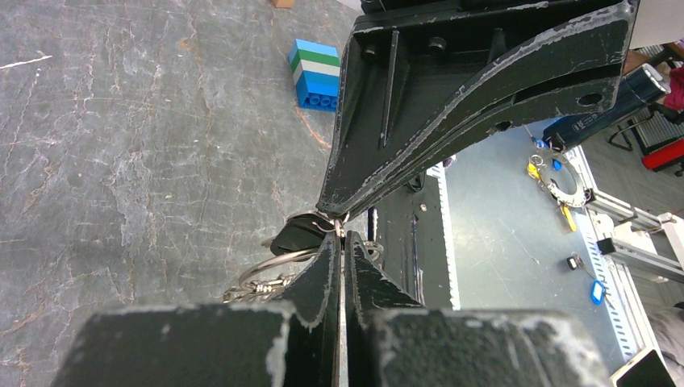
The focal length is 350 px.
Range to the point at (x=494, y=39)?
Around 4.8 in
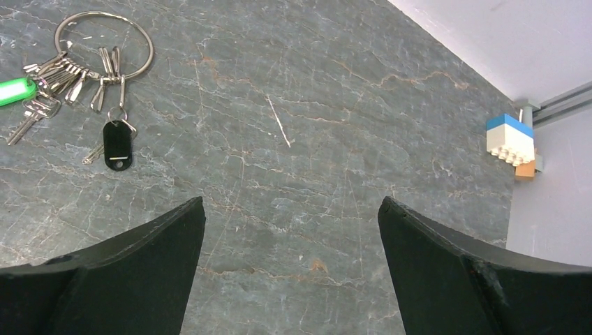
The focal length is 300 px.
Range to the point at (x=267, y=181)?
Around 12.8 in
